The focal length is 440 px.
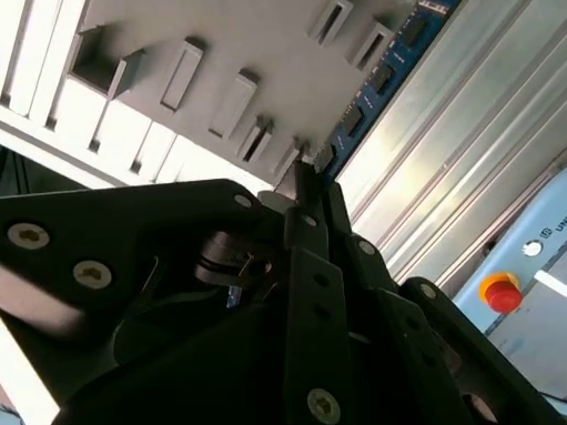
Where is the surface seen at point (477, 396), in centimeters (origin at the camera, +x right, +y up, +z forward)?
(4.6, -4.3, 10.2)

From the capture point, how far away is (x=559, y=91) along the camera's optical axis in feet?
1.16

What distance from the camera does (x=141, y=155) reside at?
392 millimetres

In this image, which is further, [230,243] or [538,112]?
[538,112]

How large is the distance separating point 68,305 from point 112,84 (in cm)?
28.3

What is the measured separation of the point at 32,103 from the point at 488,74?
0.38 m

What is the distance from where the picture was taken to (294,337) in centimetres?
7.6

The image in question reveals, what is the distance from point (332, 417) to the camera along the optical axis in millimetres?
65

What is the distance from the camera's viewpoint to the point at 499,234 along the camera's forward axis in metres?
0.42

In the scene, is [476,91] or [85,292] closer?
[85,292]

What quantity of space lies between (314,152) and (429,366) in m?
0.30

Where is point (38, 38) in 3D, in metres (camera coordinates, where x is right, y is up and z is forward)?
(-0.193, 0.137, 0.345)

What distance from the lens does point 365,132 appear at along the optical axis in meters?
0.15

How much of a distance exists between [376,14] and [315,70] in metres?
0.06

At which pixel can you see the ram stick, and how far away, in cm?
(380,79), 15.3 cm

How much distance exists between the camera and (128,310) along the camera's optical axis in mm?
75

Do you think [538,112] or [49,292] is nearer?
[49,292]

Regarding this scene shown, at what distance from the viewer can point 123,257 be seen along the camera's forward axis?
8.1 cm
